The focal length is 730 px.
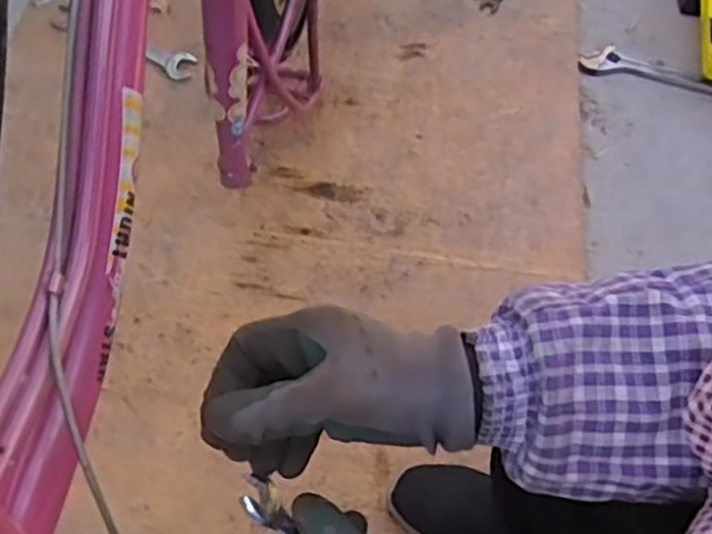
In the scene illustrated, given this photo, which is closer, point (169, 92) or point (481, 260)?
point (481, 260)

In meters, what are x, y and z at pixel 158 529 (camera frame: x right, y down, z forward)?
(-0.231, 0.307, 0.837)

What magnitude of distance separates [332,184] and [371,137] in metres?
0.109

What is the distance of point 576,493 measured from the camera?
1.250 feet

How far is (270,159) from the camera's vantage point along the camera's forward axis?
3.741ft

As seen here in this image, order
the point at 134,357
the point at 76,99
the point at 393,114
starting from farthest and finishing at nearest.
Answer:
1. the point at 393,114
2. the point at 134,357
3. the point at 76,99

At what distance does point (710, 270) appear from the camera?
0.388 m

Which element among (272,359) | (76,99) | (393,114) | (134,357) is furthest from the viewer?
(393,114)

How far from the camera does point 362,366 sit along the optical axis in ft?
1.183

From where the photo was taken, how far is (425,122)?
119.5cm

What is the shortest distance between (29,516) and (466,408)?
0.851 feet

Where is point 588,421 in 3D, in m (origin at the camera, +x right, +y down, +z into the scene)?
(0.118, 0.079, 0.364)

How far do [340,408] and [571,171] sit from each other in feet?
2.979

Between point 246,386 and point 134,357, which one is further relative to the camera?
point 134,357

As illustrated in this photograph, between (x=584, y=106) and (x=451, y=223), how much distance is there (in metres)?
0.375

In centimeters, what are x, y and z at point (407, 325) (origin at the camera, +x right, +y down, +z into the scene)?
(6.9, 8.2, 98.8)

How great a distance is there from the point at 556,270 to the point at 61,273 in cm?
76.2

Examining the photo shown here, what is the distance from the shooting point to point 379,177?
3.693ft

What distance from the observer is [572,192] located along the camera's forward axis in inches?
44.94

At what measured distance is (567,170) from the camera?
3.823 ft

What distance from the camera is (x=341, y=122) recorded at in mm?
1190

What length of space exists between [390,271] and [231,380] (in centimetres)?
66.4

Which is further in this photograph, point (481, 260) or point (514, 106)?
point (514, 106)
